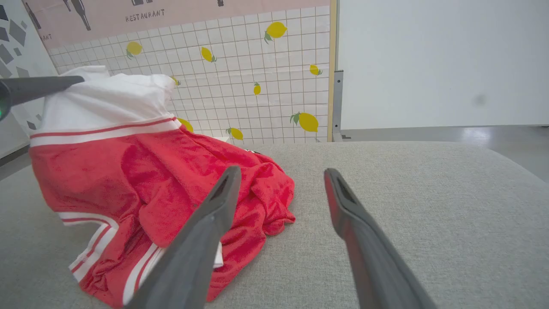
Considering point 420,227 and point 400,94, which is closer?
point 420,227

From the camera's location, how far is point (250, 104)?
36.08 inches

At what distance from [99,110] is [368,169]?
0.367m

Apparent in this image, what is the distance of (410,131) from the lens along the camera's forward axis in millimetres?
1054

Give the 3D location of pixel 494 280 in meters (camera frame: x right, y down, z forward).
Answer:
(0.196, 0.113, 0.176)

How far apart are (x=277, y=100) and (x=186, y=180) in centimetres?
70.9

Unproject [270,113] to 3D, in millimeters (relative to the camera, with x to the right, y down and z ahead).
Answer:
(-17, -176, 924)

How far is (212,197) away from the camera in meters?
0.089

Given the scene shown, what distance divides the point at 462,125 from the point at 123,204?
134.4 cm

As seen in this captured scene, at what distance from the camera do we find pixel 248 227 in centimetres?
21.3

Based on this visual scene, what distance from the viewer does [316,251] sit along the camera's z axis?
21.4 cm

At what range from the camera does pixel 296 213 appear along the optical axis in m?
0.259

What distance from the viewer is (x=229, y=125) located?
98.6cm

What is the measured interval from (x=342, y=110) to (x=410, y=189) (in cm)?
83.2

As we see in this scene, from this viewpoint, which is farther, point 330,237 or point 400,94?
point 400,94

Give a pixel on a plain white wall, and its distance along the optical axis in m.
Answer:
[429, 60], 0.880 m

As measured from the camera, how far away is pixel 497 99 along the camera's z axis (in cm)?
91.5

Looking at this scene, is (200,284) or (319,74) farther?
(319,74)
